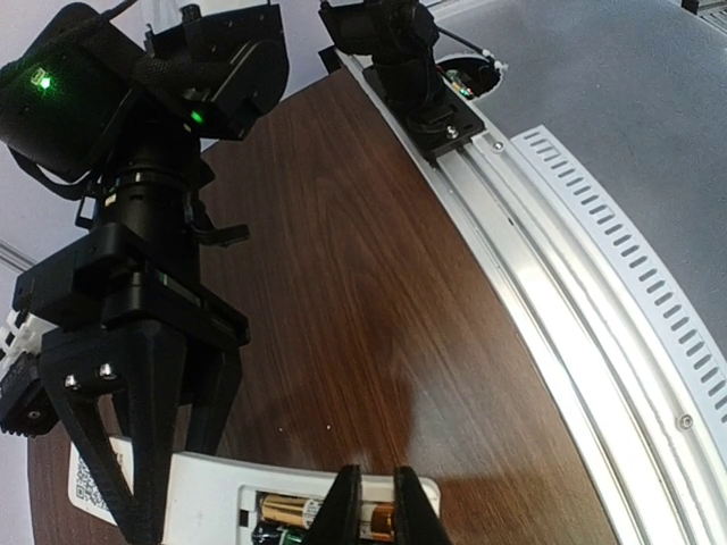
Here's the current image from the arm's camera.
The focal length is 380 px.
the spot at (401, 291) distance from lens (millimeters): 302
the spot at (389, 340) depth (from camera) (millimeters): 289
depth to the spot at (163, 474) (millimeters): 104
